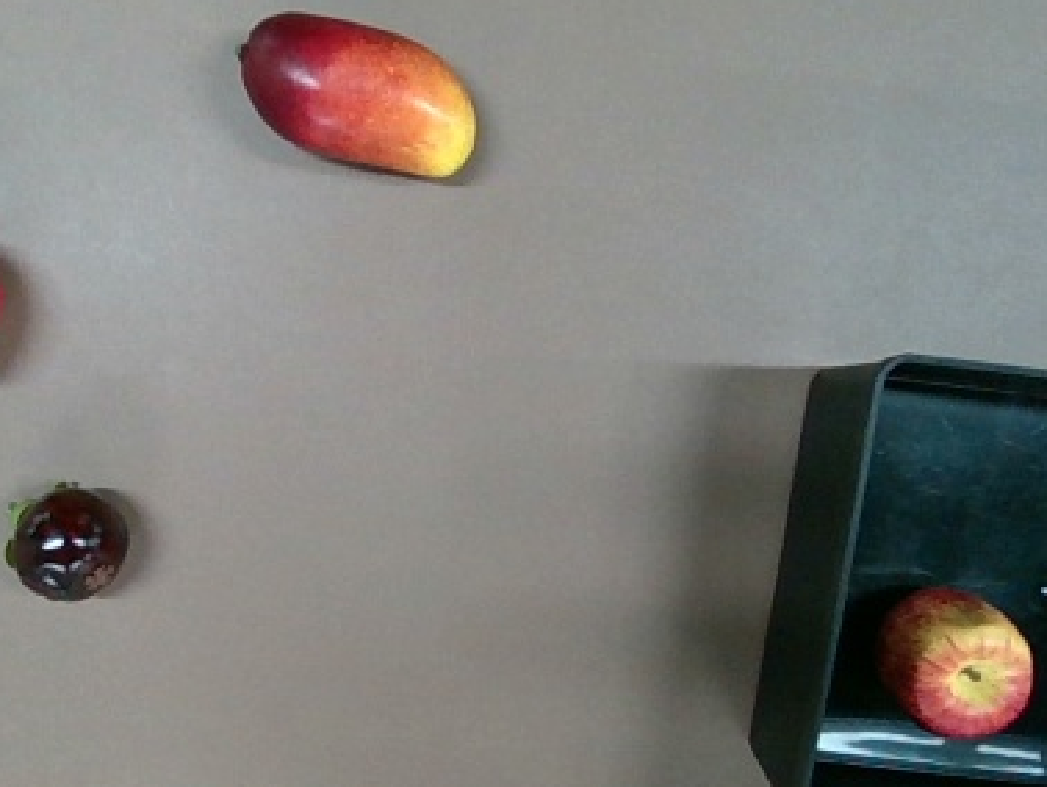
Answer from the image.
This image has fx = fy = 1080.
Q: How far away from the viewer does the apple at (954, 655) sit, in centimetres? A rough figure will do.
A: Roughly 53 centimetres.
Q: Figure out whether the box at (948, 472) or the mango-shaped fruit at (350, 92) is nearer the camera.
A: The mango-shaped fruit.
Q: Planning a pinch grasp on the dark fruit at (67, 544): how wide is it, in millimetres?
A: Roughly 56 millimetres.
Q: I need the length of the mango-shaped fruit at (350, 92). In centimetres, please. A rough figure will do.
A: Roughly 12 centimetres.
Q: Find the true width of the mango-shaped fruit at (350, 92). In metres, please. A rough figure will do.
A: Roughly 0.06 metres.
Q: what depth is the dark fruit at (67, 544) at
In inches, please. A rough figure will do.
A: Roughly 22 inches.
